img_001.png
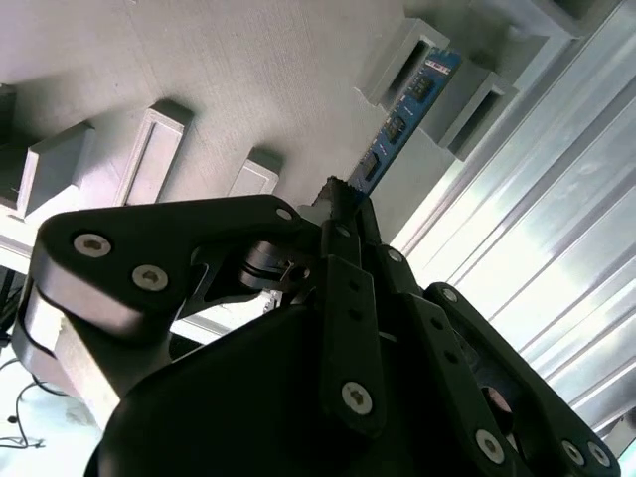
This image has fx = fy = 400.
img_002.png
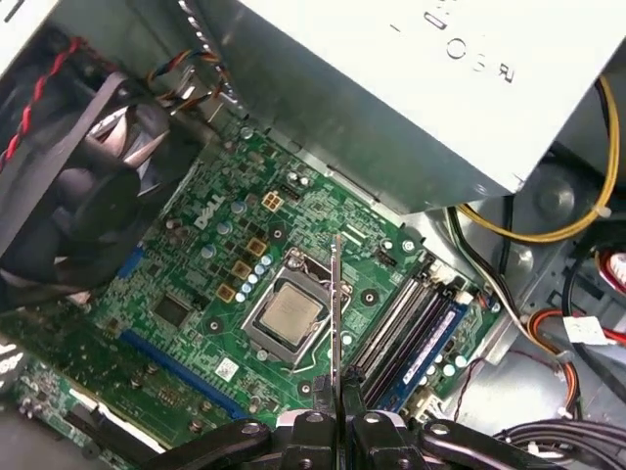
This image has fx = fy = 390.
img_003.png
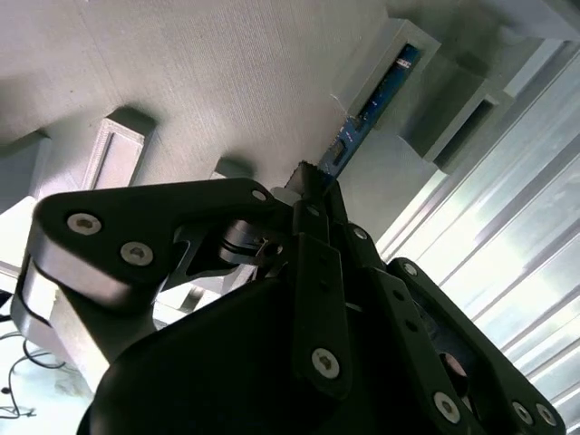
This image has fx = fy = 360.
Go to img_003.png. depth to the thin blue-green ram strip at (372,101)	130 mm
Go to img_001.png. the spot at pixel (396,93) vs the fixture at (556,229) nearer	The spot at pixel (396,93)
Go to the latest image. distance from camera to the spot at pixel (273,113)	151 mm
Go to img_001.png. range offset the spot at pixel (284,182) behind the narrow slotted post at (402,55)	50 mm
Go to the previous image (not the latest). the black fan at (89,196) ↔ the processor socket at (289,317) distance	146 mm
